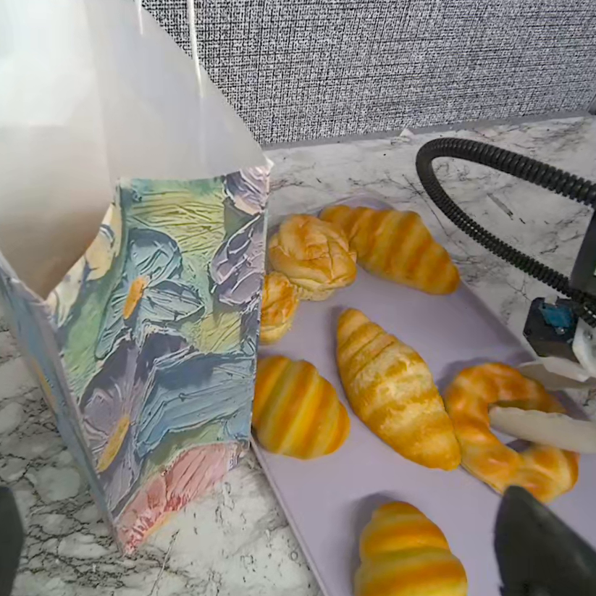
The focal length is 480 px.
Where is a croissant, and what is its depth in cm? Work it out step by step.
Location: (388, 381)
Edge pixels: (352, 409), (432, 376)
Size in pixels = sqrt((432 - 352)**2 + (409 - 376)**2) = 87 px
Real size ~ 6.7 cm
Distance = focal length * real size / size in pixels = 480 * 6.7 / 87 = 37.0 cm
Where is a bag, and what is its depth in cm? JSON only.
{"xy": [98, 164], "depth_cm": 37.7}
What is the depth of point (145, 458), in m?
0.27
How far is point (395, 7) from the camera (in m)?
0.60
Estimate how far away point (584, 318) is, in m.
0.29
